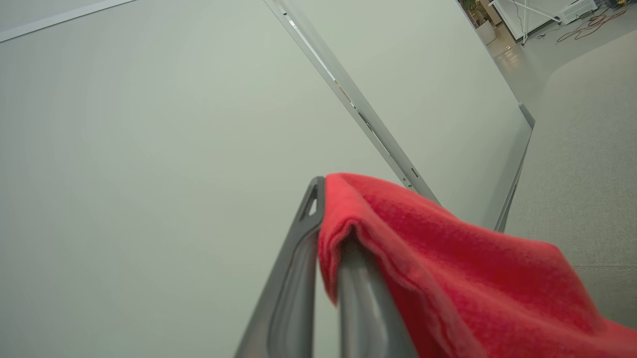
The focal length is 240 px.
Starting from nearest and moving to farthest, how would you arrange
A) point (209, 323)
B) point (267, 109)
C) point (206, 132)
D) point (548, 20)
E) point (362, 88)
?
point (209, 323)
point (206, 132)
point (267, 109)
point (362, 88)
point (548, 20)

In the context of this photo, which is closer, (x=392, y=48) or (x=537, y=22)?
(x=392, y=48)

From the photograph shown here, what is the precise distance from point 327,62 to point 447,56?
1.959ft

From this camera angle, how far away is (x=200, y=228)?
43.4 cm

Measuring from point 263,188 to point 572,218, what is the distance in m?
0.595

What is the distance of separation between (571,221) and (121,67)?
34.94 inches

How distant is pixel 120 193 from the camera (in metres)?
0.383

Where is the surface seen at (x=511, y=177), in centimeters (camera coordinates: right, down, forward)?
(82.0, 2.9, 100.4)

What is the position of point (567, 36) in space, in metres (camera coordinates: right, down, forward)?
(2.522, -1.371, 2.291)

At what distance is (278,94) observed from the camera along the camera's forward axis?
58.5 centimetres

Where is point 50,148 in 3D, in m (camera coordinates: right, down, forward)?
(-0.419, -0.035, 0.354)

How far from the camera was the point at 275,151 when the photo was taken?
547 mm

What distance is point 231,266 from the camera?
44.8 cm

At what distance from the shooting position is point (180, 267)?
15.96 inches

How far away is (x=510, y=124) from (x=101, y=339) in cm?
151.5

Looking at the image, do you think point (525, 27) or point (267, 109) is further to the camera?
point (525, 27)

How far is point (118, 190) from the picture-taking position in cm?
38.3

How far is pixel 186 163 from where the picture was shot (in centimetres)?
44.4

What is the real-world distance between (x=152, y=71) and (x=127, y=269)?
1.189 feet

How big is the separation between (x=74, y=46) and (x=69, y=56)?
2.3 cm

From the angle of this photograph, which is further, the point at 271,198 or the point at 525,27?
the point at 525,27

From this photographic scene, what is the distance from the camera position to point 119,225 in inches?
14.72

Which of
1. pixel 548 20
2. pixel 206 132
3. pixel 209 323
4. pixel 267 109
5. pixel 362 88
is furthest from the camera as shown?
pixel 548 20
